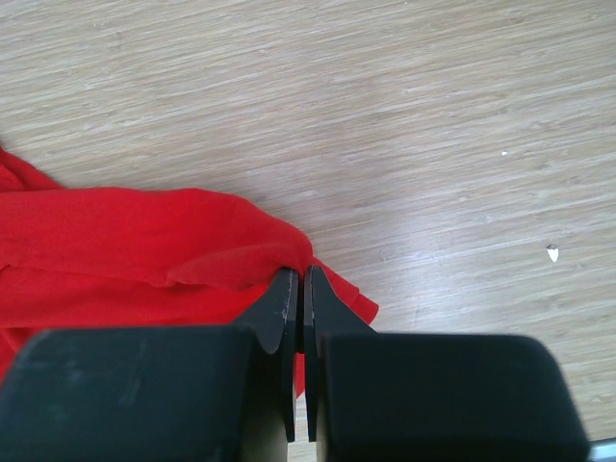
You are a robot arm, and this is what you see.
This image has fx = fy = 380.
Input: How far off is the point at (303, 128) from the point at (372, 277), in cm? Roughly is fine. Return JSON.
Output: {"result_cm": 14}
Input: Determine whether the point at (18, 92) is positioned at a distance of less than 64 cm from the camera. Return JSON.
Output: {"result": true}
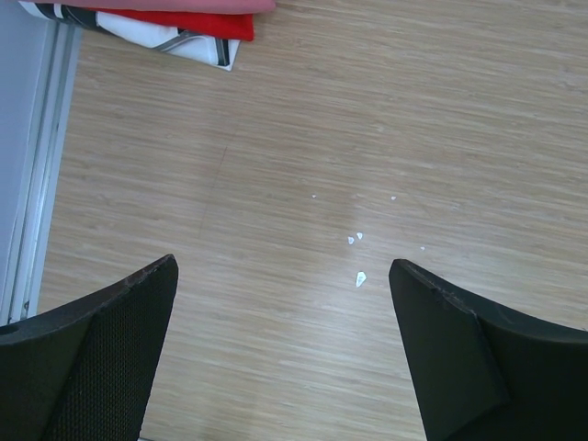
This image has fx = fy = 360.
Input: How far off is the point at (367, 329) from the point at (401, 143), in cm? Roughly is fine. Return JSON.
Output: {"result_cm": 20}
Input: Determine whether the point at (239, 50) is positioned at a distance of less than 62 cm from the camera. Return JSON.
Output: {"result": true}
